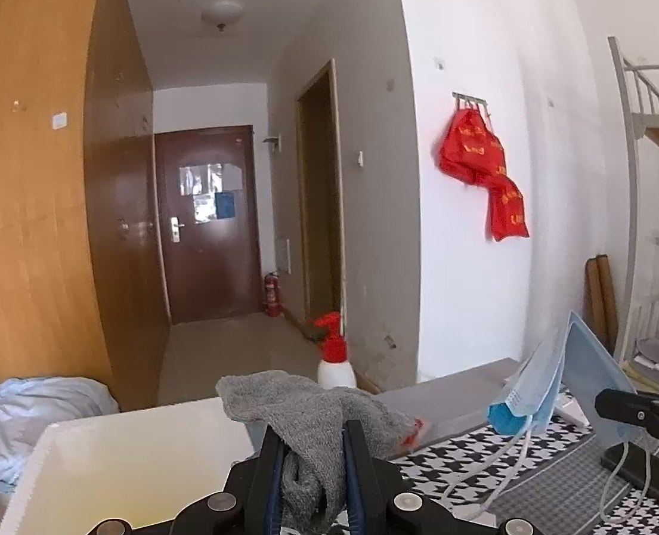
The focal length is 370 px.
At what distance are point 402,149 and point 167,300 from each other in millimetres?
2976

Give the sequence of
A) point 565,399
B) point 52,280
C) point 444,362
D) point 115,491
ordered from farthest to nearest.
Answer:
point 444,362 > point 52,280 > point 565,399 > point 115,491

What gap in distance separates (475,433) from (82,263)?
131.7 cm

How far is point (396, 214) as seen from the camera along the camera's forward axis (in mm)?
1631

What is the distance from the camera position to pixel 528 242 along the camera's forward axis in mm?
1703

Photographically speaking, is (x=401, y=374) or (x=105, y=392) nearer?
(x=105, y=392)

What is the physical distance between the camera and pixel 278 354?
275.1cm

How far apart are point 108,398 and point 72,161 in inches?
35.26

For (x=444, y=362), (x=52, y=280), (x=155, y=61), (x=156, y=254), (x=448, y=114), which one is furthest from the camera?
(x=156, y=254)

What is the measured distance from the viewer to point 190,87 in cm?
340.3

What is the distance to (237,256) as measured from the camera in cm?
379.9

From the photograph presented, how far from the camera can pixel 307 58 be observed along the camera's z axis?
2.46 m

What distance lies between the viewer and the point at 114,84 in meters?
1.52

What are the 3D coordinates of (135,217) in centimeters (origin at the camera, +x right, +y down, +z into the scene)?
(-126.7, -37.9, 218.2)

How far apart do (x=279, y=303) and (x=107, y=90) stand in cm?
280.9

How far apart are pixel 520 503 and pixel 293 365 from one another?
231.9cm

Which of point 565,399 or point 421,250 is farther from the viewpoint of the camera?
point 421,250

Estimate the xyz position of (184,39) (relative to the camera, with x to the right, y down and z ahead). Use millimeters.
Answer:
(-1084, -1870, 2346)

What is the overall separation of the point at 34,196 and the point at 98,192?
0.31 meters

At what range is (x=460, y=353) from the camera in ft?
5.35

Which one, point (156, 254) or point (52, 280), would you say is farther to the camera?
point (156, 254)

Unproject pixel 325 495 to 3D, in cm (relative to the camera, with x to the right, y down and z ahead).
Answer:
(0.0, 6.3, 8.7)

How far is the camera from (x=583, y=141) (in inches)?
71.95
